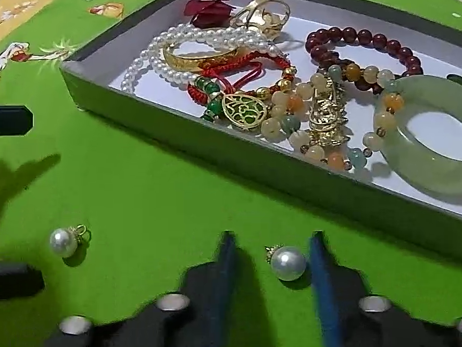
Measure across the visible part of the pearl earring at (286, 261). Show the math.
True size ≈ 1.4 cm
Edges: (286, 246), (286, 282)
Size in pixels = 282 − 246 = 36 px
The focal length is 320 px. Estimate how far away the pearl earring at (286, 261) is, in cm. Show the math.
Depth = focal length × true size / size in pixels = 320 × 1.4 / 36 = 12.4 cm
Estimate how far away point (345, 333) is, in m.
0.073
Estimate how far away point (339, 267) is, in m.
0.100
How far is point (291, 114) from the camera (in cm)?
17.0
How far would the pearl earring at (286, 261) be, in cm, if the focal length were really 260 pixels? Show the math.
Depth = focal length × true size / size in pixels = 260 × 1.4 / 36 = 10.1 cm
